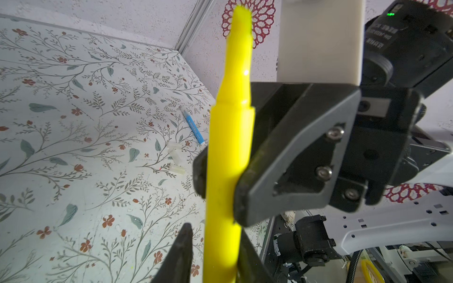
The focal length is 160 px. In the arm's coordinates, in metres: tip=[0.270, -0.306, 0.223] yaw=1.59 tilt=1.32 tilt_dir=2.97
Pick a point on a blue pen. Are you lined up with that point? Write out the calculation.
Blue pen: at (193, 126)
Spot straight below the gripper: (122, 273)
Gap right in the image: about 0.066 m
Gap up in the image: about 0.322 m
Image right, in the arm's axes = (cos(yaw), sin(yaw)) = (cos(1.59), sin(1.59)) = (-0.019, 1.000)
Image up, in the arm's axes = (-sin(yaw), cos(yaw)) = (-1.000, -0.019)
Move = gap right * image right + gap up * image up = 0.066 * (-0.019, 1.000) + 0.322 * (-1.000, -0.019) = (-0.323, 0.060) m
New position = tip + move = (0.270, -0.306) + (-0.323, 0.060) = (-0.053, -0.246) m
Distance to move = sqrt((-0.323)^2 + 0.060^2) = 0.329 m
Lined up (within 0.02 m)? 0.329 >= 0.02, so no
